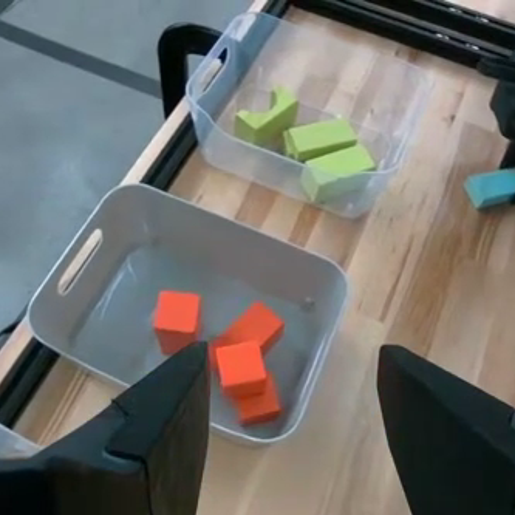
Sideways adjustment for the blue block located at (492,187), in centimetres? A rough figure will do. The arm's lateral step to align the jaws with the blue block located at (492,187) is 21 centimetres to the right.
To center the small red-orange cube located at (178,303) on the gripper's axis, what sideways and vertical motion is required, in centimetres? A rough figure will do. In the end effector's frame, pointing the fingers straight at the small red-orange cube located at (178,303) calls for a shift of 7 centimetres to the left and 8 centimetres down.
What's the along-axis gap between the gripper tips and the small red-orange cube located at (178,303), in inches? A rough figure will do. Along the gripper's pointing direction, the small red-orange cube located at (178,303) lies ahead of the fingertips by 9 inches.
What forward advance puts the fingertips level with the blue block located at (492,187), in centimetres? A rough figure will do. Only counting the approach direction, the blue block located at (492,187) is forward of the fingertip plane by 39 centimetres.
